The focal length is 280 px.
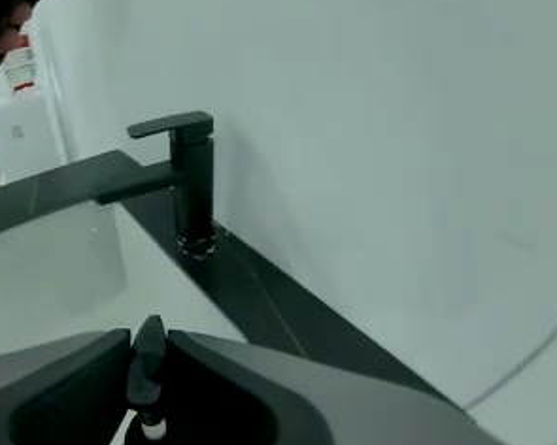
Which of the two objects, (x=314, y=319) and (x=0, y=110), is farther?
(x=0, y=110)

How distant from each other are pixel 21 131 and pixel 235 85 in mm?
1433

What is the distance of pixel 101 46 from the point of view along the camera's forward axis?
0.482 metres

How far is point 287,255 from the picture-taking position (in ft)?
1.217

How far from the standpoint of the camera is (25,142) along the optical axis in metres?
1.040

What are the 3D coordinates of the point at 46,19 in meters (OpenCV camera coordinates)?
(-0.847, -0.828, 0.700)

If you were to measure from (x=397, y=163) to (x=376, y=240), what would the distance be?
0.250ft

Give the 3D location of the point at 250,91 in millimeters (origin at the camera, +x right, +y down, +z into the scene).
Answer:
(-24, -145, 303)

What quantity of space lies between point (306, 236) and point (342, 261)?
4.8 centimetres

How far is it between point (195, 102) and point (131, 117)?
0.782 feet

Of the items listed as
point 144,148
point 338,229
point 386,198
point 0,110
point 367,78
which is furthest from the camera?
point 0,110

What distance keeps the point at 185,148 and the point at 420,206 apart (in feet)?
0.776

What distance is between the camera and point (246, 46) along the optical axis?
27.6cm

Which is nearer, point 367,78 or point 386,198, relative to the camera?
point 367,78

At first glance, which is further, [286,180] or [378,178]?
[286,180]

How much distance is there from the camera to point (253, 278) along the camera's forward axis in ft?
1.224

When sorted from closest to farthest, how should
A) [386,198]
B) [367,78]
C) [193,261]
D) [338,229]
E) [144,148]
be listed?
1. [367,78]
2. [386,198]
3. [338,229]
4. [193,261]
5. [144,148]

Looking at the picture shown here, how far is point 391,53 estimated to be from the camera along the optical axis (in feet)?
0.670

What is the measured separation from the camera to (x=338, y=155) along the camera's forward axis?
0.898ft

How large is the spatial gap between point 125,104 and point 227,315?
474 millimetres

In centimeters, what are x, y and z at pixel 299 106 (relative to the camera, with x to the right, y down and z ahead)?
(2.5, -11.1, 27.6)

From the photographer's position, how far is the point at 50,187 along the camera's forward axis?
466 millimetres

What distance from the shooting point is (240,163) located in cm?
36.1
